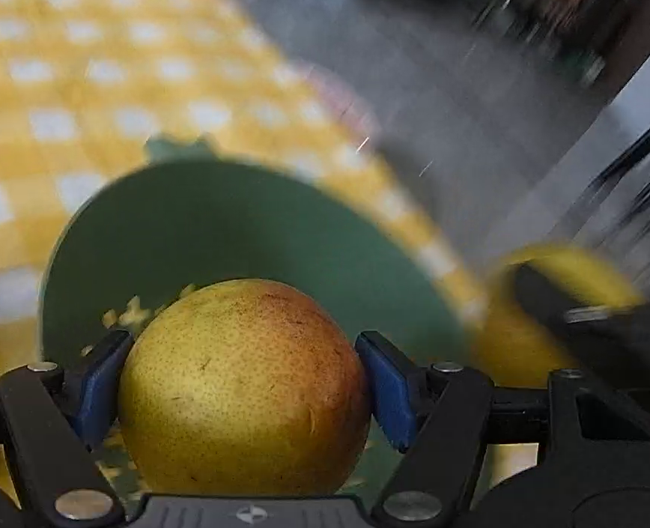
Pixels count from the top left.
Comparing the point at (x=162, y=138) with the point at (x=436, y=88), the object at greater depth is the point at (x=436, y=88).
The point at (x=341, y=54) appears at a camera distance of 1.71 m.
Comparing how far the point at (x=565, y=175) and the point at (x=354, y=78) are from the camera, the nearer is the point at (x=354, y=78).
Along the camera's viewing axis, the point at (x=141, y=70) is 0.35 m out.
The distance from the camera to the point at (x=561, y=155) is 2.35 m.
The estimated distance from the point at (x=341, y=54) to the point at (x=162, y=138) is 1.51 m.
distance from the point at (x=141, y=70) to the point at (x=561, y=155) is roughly 2.36 m
